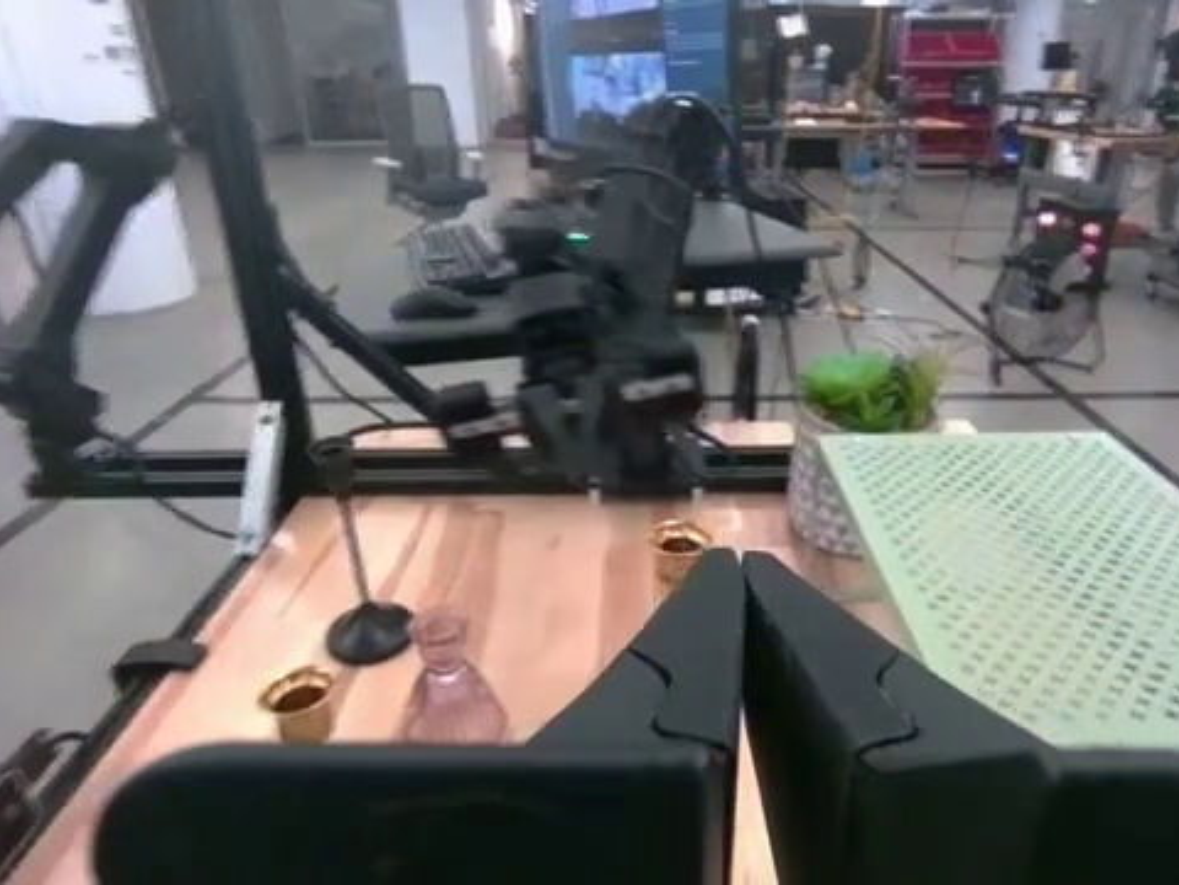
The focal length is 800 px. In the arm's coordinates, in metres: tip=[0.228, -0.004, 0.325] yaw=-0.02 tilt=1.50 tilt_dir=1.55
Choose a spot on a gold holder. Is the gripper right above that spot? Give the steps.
Gold holder: pixel (295, 699)
Going straight down, the gripper lands: below the image
Error right in the image ≈ -0.176 m
Error up in the image ≈ 0.187 m
Image right, in the arm's axes = (cos(yaw), sin(yaw)) = (cos(-0.02), sin(-0.02)) = (1.000, -0.020)
Image up, in the arm's axes = (-sin(yaw), cos(yaw)) = (0.020, 1.000)
Move = error right × image right + error up × image up = -0.176 × (1.000, -0.020) + 0.187 × (0.020, 1.000) = (-0.172, 0.191) m
Target = tip + move = (0.228, -0.004) + (-0.172, 0.191) = (0.056, 0.187) m
Distance to move = √((-0.172)² + 0.191²) = 0.257 m
Lined up (within 0.02 m)? 0.257 ≥ 0.02, so no
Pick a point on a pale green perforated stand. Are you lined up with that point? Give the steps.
Pale green perforated stand: pixel (1091, 605)
Going straight down, the gripper lands: below the image
Error right in the image ≈ 0.217 m
Error up in the image ≈ 0.255 m
Image right, in the arm's axes = (cos(yaw), sin(yaw)) = (cos(-0.02), sin(-0.02)) = (1.000, -0.020)
Image up, in the arm's axes = (-sin(yaw), cos(yaw)) = (0.020, 1.000)
Move = error right × image right + error up × image up = 0.217 × (1.000, -0.020) + 0.255 × (0.020, 1.000) = (0.222, 0.251) m
Target = tip + move = (0.228, -0.004) + (0.222, 0.251) = (0.450, 0.247) m
Distance to move = √(0.222² + 0.251²) = 0.335 m
Lined up (within 0.02 m)? 0.335 ≥ 0.02, so no
